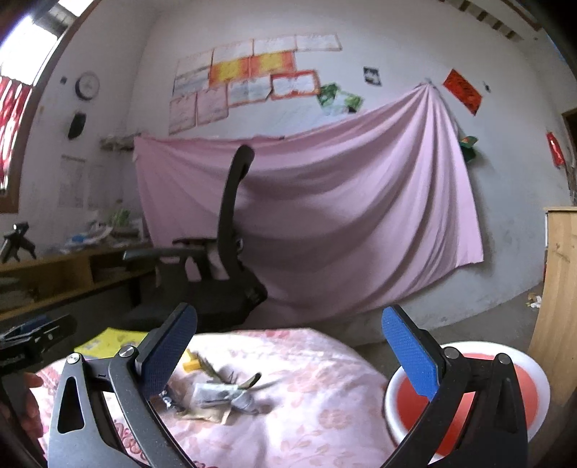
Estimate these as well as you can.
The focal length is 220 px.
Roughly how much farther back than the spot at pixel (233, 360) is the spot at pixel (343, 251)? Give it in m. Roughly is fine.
0.75 metres
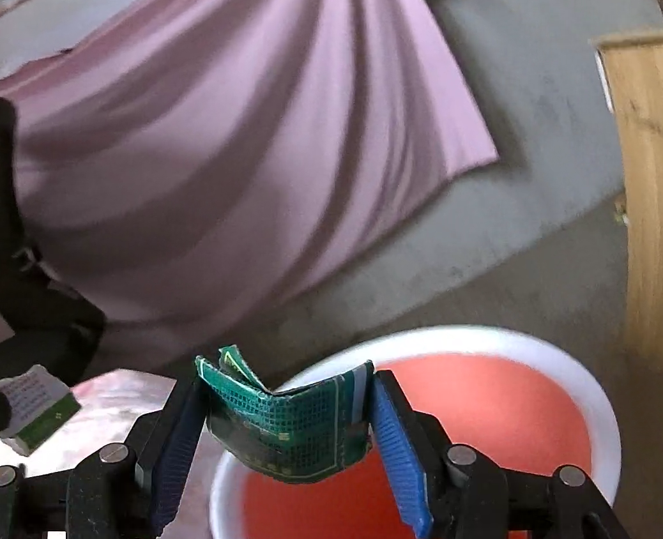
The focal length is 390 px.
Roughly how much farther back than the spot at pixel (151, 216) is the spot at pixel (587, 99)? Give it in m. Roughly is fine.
0.46 metres
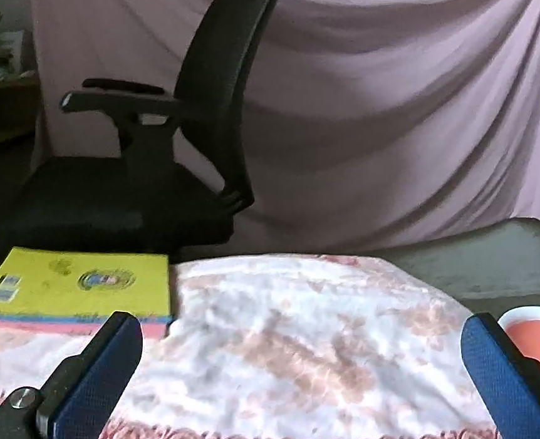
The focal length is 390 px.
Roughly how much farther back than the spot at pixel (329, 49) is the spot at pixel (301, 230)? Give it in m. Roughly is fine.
0.16 metres
